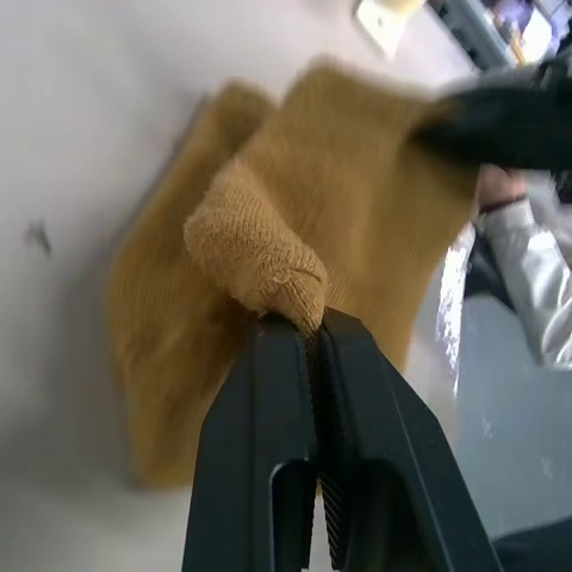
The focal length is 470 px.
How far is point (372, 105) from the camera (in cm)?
16.3
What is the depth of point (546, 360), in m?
0.79
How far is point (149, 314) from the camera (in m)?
0.12
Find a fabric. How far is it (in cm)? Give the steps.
Location: (311, 201)
Edge pixels: (137, 224), (407, 346)
Size in the image = √((407 - 137)² + (346 - 224)²) = 296 px
Real size ≈ 8.5 cm
Depth = focal length × real size / size in the image = 470 × 8.5 / 296 = 13.5 cm
